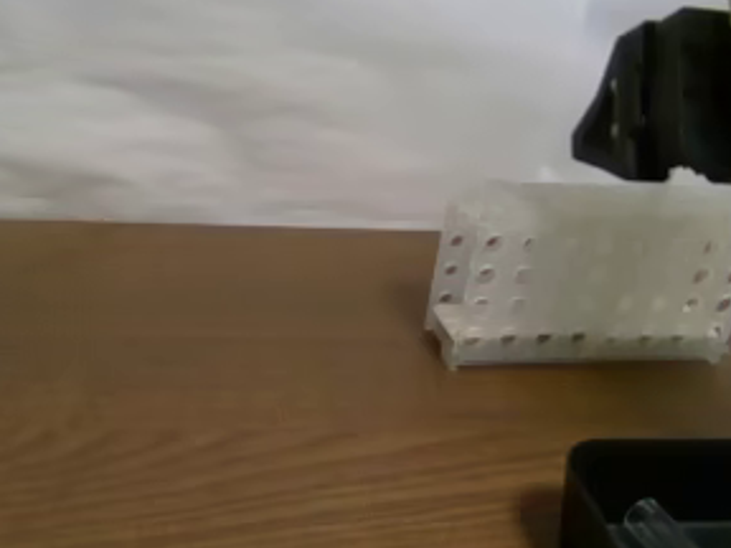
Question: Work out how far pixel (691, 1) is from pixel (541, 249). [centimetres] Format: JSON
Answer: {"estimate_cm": 28.0}

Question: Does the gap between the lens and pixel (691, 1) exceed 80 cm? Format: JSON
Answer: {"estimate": false}

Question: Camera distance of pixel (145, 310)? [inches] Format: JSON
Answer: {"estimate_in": 19.8}

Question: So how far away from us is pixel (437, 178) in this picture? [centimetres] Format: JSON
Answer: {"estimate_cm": 65.0}

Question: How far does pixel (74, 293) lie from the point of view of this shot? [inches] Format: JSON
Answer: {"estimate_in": 20.2}

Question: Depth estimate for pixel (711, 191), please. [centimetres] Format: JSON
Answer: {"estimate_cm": 48.2}

